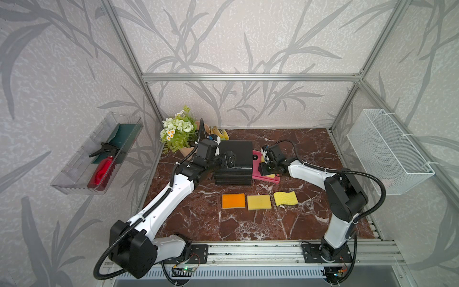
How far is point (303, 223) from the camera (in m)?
0.836
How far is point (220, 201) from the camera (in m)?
0.902
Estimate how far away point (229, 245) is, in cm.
78.3
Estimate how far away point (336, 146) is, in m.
1.169
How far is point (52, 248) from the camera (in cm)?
53.1
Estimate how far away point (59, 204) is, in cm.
55.6
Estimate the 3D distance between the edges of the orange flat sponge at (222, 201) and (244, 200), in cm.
11.4
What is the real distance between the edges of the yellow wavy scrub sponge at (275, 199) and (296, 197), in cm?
11.0
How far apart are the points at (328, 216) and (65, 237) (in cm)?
103.7
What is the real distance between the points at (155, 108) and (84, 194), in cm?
60.8
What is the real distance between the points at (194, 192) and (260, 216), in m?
0.363
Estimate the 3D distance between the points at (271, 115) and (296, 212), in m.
0.630
